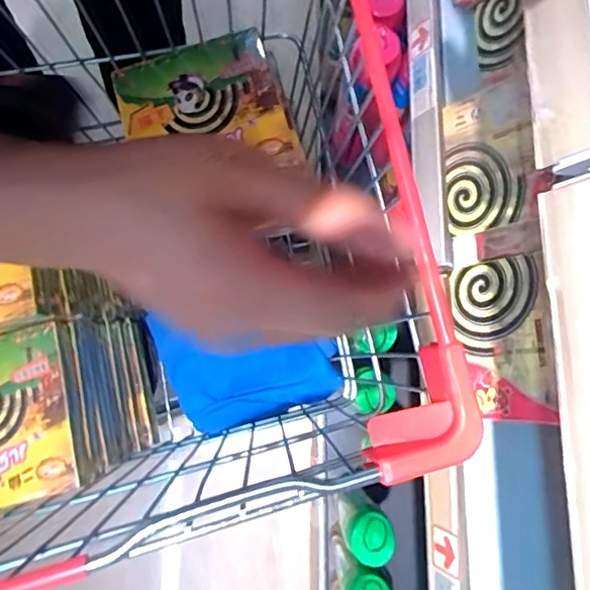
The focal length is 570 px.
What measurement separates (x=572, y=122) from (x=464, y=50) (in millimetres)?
352

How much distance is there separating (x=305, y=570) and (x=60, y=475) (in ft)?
2.363

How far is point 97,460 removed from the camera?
1.624ft

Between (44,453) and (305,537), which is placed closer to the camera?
(44,453)

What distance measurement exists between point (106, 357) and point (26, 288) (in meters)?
0.147

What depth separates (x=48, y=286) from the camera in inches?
18.16

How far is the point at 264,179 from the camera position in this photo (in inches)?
8.07

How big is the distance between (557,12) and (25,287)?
40.6 cm

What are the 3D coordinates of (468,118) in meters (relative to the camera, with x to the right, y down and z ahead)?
(0.170, -0.174, 0.553)

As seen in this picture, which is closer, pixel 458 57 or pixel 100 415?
pixel 100 415

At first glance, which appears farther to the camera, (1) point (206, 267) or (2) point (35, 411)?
(2) point (35, 411)

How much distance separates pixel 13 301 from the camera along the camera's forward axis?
43.1cm

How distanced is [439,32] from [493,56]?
6.7 centimetres

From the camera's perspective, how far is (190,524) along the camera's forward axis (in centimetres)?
30.8

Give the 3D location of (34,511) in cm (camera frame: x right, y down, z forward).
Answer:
(-20.2, 16.7, 44.4)

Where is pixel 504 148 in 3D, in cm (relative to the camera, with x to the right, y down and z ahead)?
(19.1, -13.5, 51.7)

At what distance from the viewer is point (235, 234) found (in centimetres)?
19.8

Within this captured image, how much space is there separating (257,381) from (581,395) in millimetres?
375

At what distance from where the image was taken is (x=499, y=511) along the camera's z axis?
54.5 cm

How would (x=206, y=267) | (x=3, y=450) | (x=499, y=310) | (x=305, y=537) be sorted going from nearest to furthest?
1. (x=206, y=267)
2. (x=3, y=450)
3. (x=499, y=310)
4. (x=305, y=537)

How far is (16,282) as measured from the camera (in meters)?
0.434

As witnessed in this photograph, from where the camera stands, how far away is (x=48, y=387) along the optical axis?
469mm

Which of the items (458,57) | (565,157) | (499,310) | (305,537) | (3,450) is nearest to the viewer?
(565,157)
